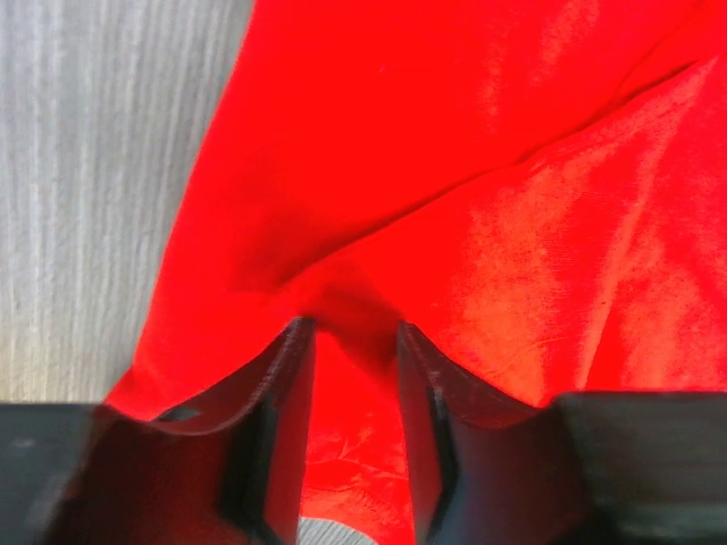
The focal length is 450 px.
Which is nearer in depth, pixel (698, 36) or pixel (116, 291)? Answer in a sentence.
Pixel (698, 36) is nearer.

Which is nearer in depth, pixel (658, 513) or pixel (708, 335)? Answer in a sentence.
Pixel (658, 513) is nearer.

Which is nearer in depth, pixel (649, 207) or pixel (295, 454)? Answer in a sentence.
Pixel (295, 454) is nearer.

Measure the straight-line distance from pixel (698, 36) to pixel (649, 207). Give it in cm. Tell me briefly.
~4.8 centimetres

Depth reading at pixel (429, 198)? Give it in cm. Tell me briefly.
Close to 14.7 centimetres.

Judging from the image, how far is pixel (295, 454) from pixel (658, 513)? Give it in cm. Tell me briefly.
Approximately 9.0 centimetres.

